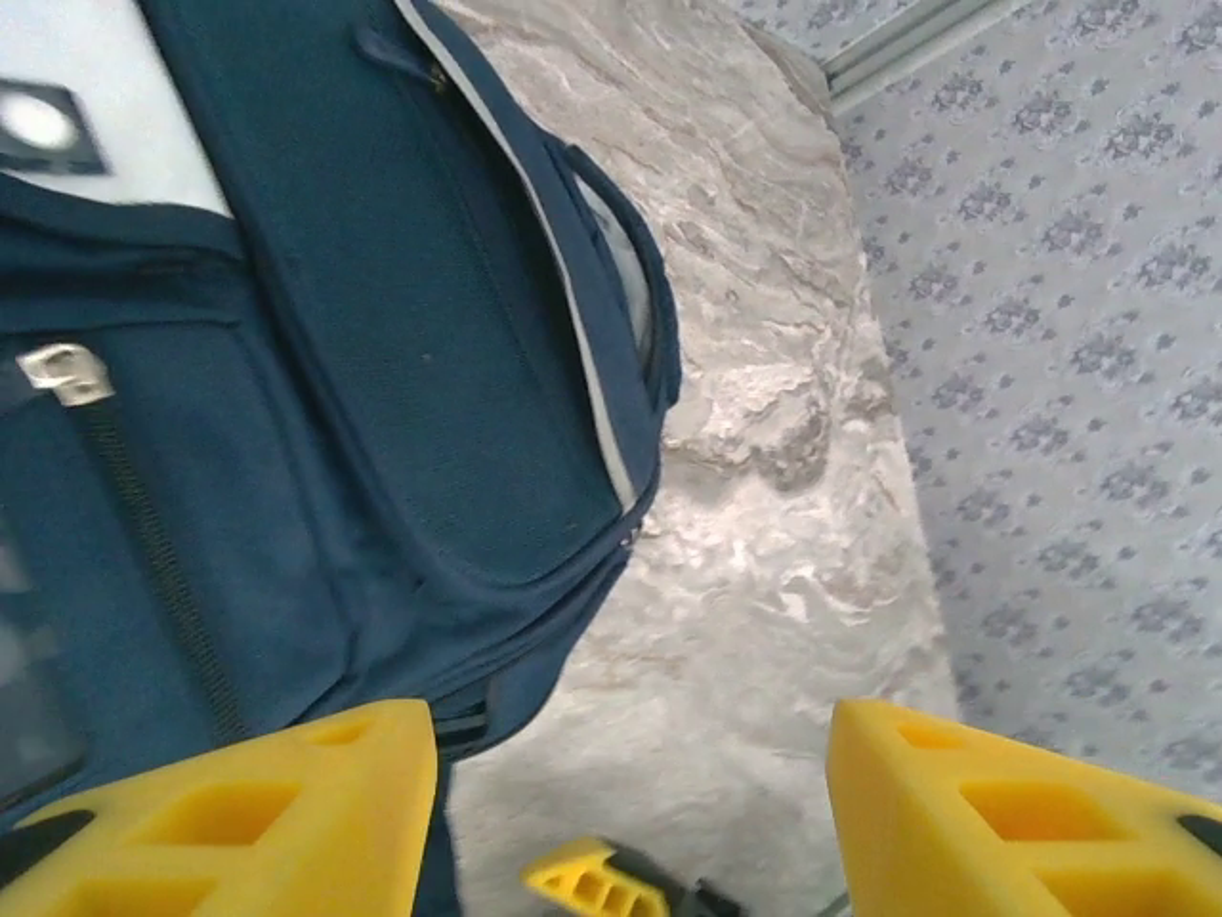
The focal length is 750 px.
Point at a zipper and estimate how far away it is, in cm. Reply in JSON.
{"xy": [65, 371], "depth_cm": 16.7}
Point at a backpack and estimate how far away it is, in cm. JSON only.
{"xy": [333, 434], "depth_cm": 21.0}
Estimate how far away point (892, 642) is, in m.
0.638
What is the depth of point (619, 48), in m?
0.538
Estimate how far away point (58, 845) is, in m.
0.061
